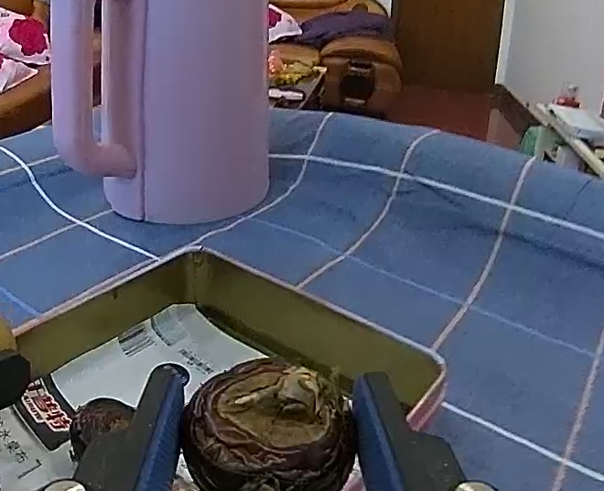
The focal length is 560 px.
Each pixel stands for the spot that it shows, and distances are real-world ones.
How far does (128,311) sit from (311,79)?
6.965 ft

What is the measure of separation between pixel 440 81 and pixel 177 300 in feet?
13.949

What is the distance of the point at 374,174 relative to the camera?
43.5 centimetres

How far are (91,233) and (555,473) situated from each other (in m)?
0.335

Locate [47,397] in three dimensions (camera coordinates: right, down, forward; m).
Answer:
(-0.117, 0.071, 0.234)

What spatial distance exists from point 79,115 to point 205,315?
0.492 feet

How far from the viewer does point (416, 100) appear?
12.579 feet

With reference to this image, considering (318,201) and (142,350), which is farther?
(318,201)

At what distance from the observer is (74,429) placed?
0.193 metres

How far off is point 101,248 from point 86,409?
0.187 m

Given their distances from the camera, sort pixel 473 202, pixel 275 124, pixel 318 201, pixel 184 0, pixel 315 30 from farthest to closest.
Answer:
pixel 315 30
pixel 275 124
pixel 318 201
pixel 473 202
pixel 184 0

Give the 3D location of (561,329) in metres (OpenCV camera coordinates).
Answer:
(0.159, 0.051, 0.315)

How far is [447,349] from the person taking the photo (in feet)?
0.984

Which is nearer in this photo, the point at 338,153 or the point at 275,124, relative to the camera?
the point at 338,153

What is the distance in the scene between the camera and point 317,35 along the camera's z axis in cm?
332.8

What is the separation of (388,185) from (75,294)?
24.1 centimetres

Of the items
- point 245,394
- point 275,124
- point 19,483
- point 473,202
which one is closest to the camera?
point 245,394

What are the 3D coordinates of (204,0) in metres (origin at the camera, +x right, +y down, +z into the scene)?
(-0.063, -0.162, 0.344)

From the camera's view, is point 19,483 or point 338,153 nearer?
point 19,483

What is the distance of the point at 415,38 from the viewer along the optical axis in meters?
4.035

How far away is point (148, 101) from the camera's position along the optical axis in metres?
0.368

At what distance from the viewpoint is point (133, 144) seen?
38.2cm

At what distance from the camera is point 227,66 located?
37.6 centimetres
